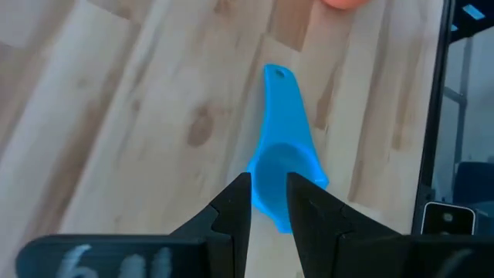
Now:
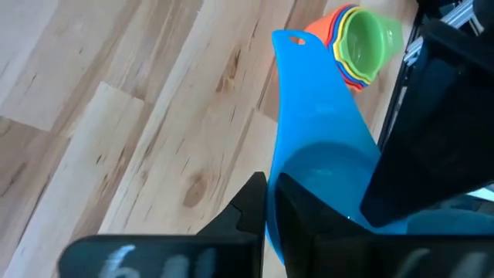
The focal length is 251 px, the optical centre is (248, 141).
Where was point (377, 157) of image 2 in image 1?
moved
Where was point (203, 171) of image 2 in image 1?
[209, 103]
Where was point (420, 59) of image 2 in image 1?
moved
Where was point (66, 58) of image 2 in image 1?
out of view
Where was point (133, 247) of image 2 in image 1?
on the gripper
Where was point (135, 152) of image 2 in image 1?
[123, 77]
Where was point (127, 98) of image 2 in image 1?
[110, 17]
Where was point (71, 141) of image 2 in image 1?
[47, 63]
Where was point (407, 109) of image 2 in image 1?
moved
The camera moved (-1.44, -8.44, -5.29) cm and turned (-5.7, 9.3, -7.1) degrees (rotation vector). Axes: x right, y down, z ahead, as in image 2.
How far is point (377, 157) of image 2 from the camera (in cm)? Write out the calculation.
Same point in image 1: it moved, so can't triangulate
Depth ≈ 11.2 cm
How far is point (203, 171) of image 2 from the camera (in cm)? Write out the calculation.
Same point in image 1: (209, 103)
Lens distortion: small
Corrected for the turn = (209, 103) rotated by (5.7, -9.3, 7.1) degrees = (172, 68)
Shift in y = 68 - 171 = -103 px
Pixels from centre = 68 - 141 = -73 px
Depth = (focal length × move down - pixels from centre × move ahead) / shift = (251 × (-8.44) - (-73) × (-5.29)) / (-103) = (-2118.44 - 386.17) / (-103) = -2504.61 / (-103) = 24.3 cm
